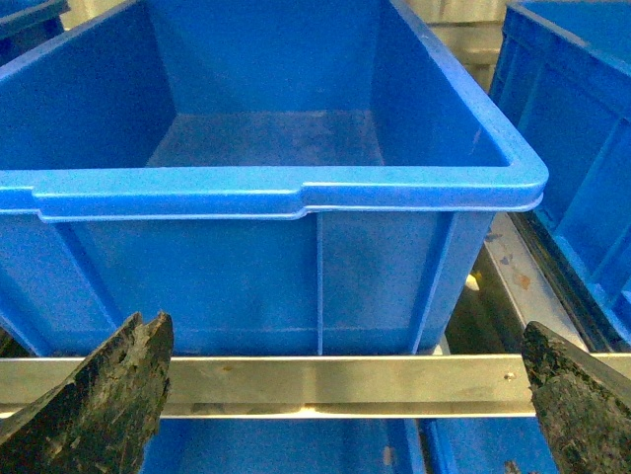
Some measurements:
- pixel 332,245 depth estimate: 0.202 m
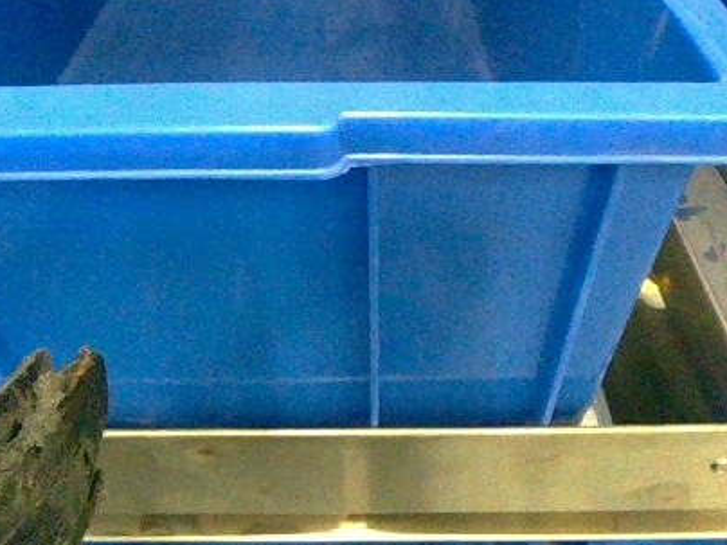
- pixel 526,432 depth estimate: 0.264 m
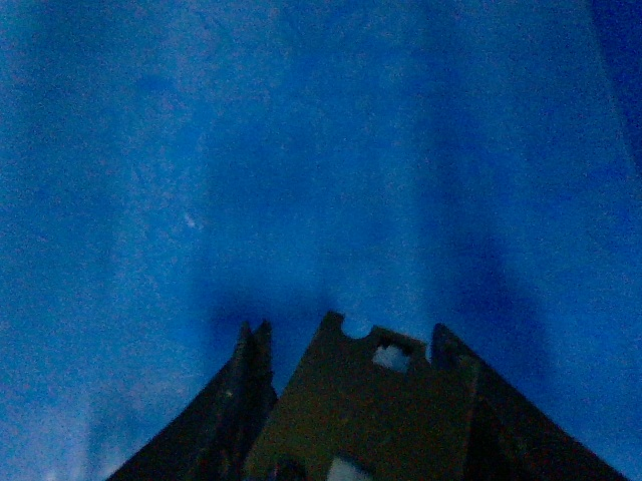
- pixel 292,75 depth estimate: 0.173 m
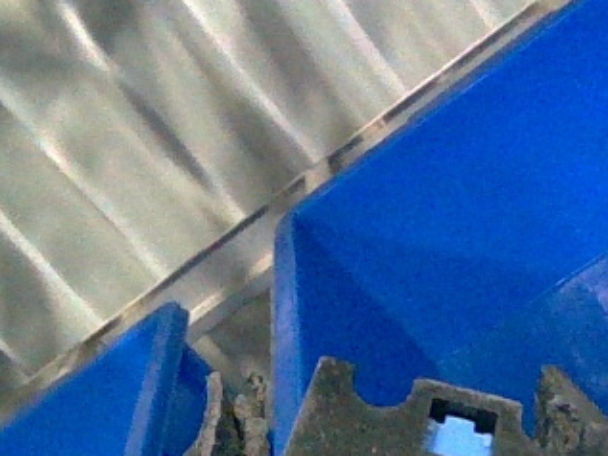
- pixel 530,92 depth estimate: 0.531 m
